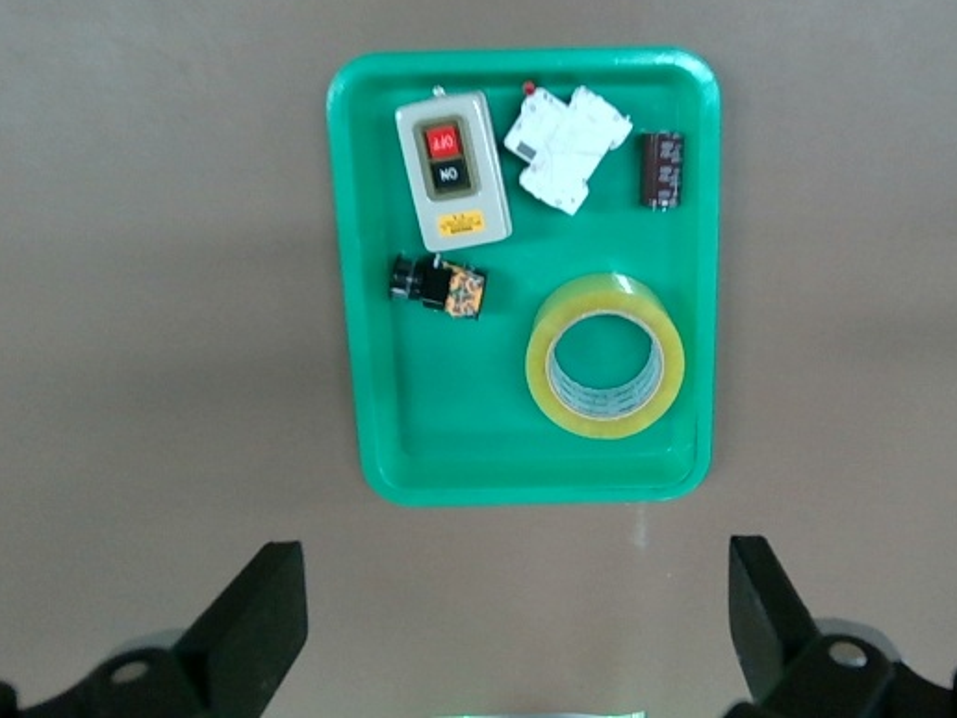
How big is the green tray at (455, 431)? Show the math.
Physical size ≈ 33.1 cm
Edges: (522, 51), (532, 501)
Size in pixels = √((532 − 522)² + (501 − 51)²) = 450 px
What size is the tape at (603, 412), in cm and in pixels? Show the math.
Physical size ≈ 11.8 cm
Edges: (604, 273), (604, 438)
Size in pixels = 438 − 273 = 165 px
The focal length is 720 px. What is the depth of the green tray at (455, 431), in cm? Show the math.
Distance from the camera = focal length × physical size / size in pixels = 720 × 33.1 / 450 = 53.0 cm
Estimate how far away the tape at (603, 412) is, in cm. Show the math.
Distance from the camera = focal length × physical size / size in pixels = 720 × 11.8 / 165 = 51.5 cm
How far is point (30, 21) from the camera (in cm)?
49.1
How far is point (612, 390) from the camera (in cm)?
55.5
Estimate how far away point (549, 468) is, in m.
0.564
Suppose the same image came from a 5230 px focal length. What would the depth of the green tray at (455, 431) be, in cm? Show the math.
Distance from the camera = focal length × physical size / size in pixels = 5230 × 33.1 / 450 = 384.7 cm
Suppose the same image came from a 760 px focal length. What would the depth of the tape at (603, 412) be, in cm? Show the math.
Distance from the camera = focal length × physical size / size in pixels = 760 × 11.8 / 165 = 54.4 cm
